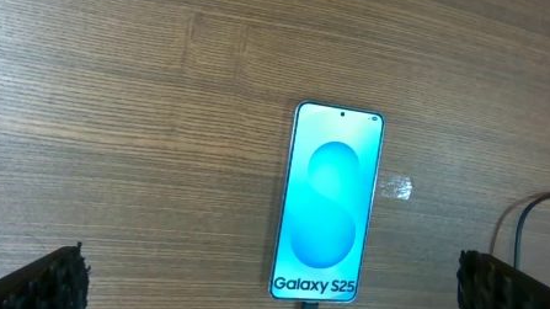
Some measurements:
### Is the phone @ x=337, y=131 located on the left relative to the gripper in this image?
Nope

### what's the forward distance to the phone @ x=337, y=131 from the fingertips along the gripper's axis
19.3 cm

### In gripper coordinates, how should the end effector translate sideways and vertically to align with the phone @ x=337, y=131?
Right 4.3 cm; down 5.8 cm

